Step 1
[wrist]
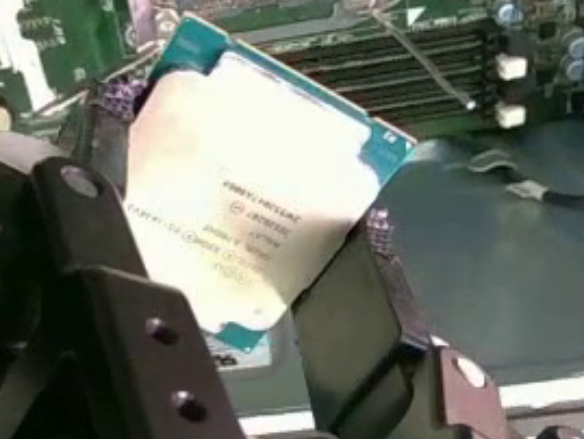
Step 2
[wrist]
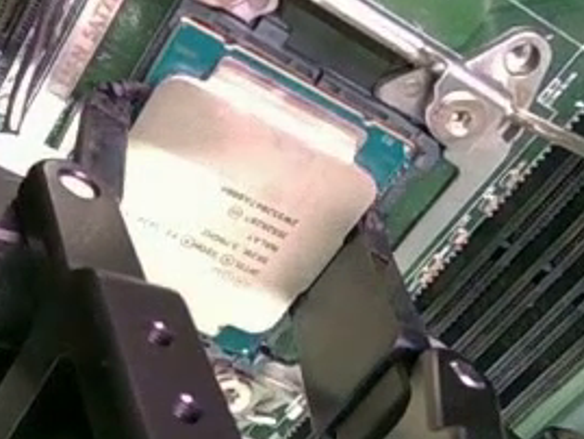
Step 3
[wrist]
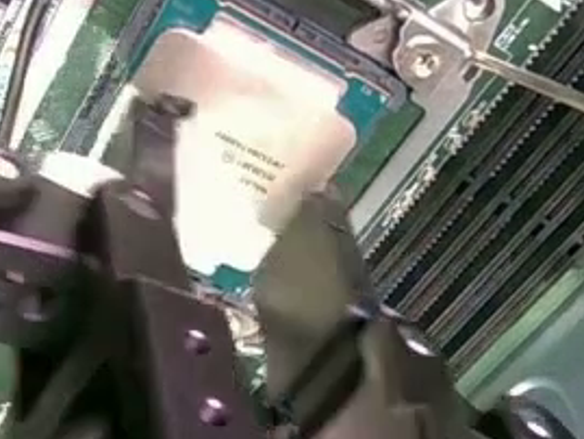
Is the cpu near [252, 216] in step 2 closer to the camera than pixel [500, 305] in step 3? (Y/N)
Y
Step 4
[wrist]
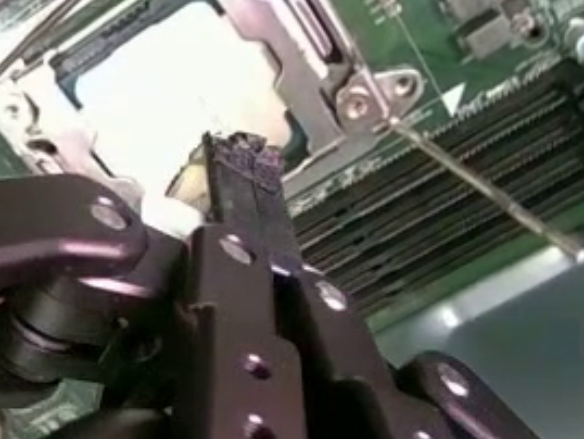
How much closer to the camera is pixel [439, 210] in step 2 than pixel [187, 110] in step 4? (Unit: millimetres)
45
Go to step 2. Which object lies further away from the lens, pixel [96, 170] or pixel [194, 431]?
pixel [96, 170]
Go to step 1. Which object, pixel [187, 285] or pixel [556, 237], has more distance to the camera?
pixel [556, 237]
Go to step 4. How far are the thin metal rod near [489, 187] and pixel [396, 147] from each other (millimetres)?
28
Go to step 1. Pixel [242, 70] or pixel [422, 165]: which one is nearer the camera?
pixel [242, 70]
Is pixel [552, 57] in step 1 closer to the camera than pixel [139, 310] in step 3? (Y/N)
N
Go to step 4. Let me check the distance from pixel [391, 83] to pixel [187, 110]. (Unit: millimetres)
51
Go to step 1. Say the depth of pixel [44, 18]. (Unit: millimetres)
315
